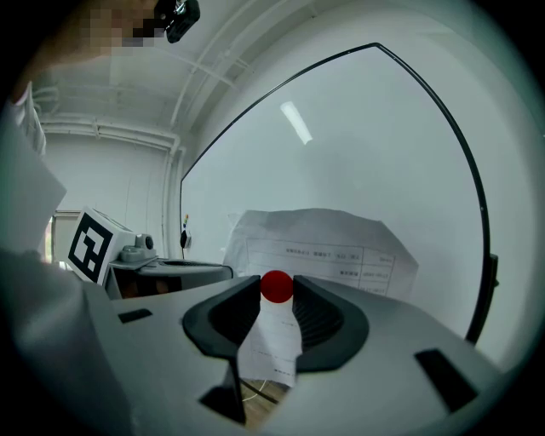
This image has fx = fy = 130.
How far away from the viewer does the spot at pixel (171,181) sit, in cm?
about 159.7 centimetres
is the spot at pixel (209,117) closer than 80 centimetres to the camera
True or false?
false
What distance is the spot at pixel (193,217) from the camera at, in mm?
about 576 millimetres
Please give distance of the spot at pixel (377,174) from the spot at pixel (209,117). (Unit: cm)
about 241.3 centimetres
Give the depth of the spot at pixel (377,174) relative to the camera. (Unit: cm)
about 17.4 centimetres
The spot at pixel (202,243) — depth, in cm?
about 51.8 centimetres
